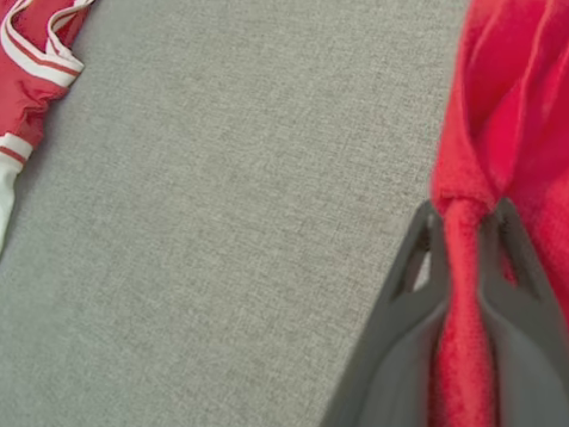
Given the spot at pixel column 87, row 74 and the spot at pixel column 291, row 356, return the one farther from the camera. Reply in plain English.
Answer: I'd go with the spot at pixel column 87, row 74.
Let me check the distance from the spot at pixel column 296, row 37 to the spot at pixel column 116, row 171. Reply in plain English.
Answer: Best guess: 12.0 centimeters.
Order the spot at pixel column 98, row 51 and the spot at pixel column 251, row 189 by distance to the camera: which is closest? Reply in plain English.
Answer: The spot at pixel column 251, row 189 is closest.
As seen in the photo, which lies farther from the camera: the spot at pixel column 116, row 171 or the spot at pixel column 296, row 37? Reply in plain English.
Answer: The spot at pixel column 116, row 171 lies farther out.
